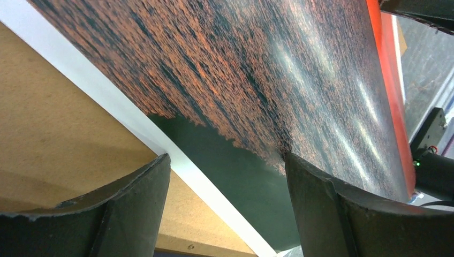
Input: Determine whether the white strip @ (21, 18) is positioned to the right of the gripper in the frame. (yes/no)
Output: No
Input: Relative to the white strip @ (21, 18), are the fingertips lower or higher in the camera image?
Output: In the camera image, the fingertips appear lower than the white strip @ (21, 18).
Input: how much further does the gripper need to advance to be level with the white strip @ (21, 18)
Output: Close to 2cm.
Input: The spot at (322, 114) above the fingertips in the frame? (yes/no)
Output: Yes.
